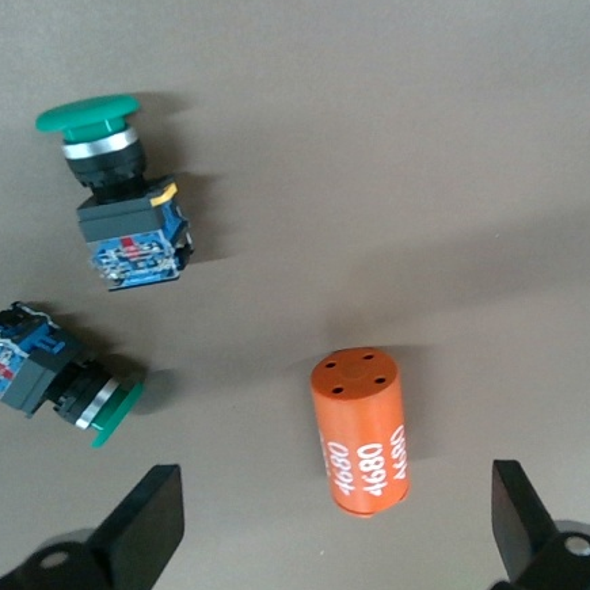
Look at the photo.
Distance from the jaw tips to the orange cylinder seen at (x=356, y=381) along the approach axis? 9.4 centimeters
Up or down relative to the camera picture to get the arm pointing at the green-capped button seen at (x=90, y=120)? Up
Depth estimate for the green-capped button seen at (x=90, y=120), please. 19.9 centimeters
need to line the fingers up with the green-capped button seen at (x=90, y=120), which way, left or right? Left
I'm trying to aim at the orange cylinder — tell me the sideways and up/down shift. Right 0.2 centimeters, then up 0.2 centimeters
